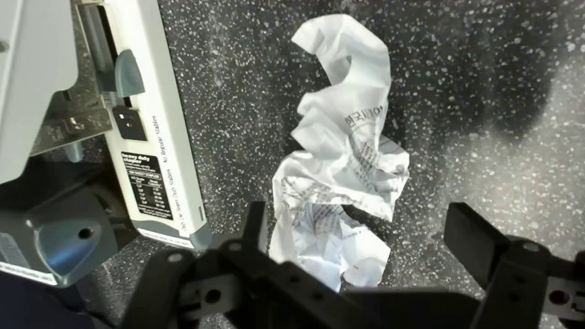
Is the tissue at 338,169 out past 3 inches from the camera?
Yes
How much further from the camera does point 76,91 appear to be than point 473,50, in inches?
2.0 inches
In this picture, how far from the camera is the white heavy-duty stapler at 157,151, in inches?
10.8 inches
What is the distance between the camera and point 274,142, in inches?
9.8 inches
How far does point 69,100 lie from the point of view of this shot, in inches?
8.7 inches
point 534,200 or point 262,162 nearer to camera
Point 534,200
